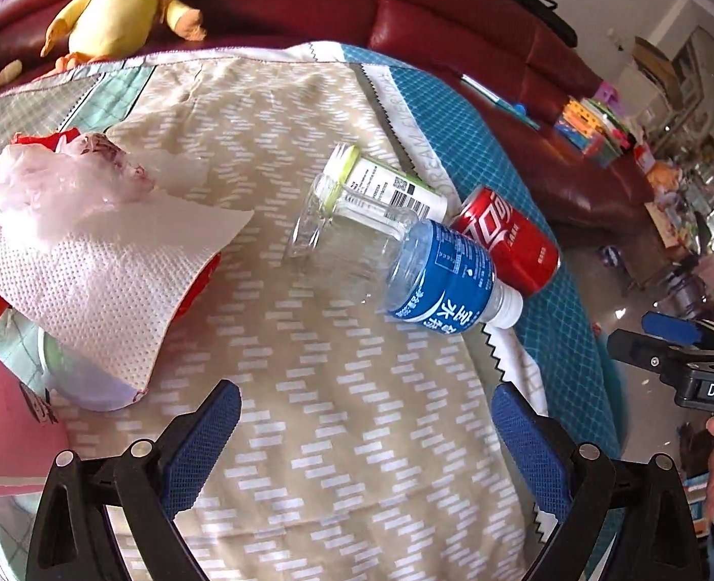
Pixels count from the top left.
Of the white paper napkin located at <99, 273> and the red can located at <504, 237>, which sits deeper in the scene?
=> red can
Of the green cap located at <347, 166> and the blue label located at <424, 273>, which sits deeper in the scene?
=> green cap
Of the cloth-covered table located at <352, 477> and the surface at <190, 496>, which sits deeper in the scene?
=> cloth-covered table located at <352, 477>
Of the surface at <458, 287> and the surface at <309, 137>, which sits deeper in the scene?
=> surface at <309, 137>
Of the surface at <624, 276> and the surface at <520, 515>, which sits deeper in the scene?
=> surface at <624, 276>
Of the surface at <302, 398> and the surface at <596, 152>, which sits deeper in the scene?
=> surface at <596, 152>
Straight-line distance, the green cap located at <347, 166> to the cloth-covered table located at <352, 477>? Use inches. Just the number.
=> 7.3
